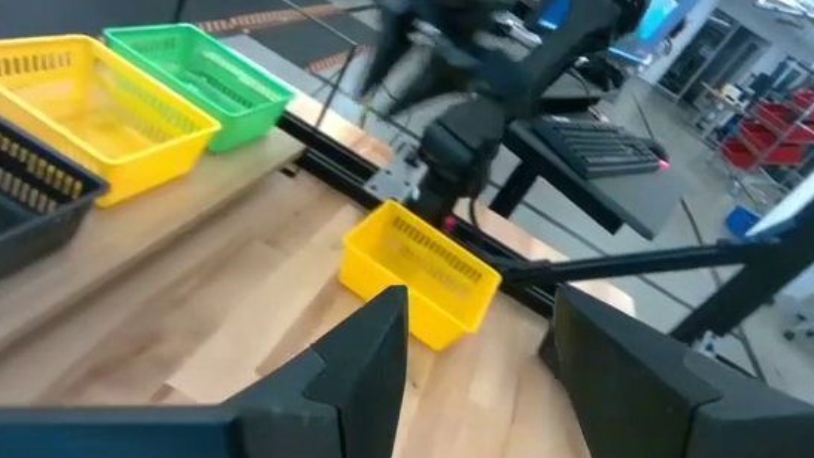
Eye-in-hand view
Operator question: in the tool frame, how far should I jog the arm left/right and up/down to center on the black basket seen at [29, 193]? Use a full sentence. The sideways and vertical offset from the gripper's axis to the black basket seen at [29, 193] is 29.8 cm left and 3.9 cm down.
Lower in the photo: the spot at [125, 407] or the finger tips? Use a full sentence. The spot at [125, 407] is lower in the photo.
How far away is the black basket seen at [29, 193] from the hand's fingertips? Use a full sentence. The black basket is located 37.5 cm from the end effector's fingertips.
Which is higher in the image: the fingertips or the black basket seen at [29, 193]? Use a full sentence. In the image, the black basket seen at [29, 193] appears higher than the fingertips.
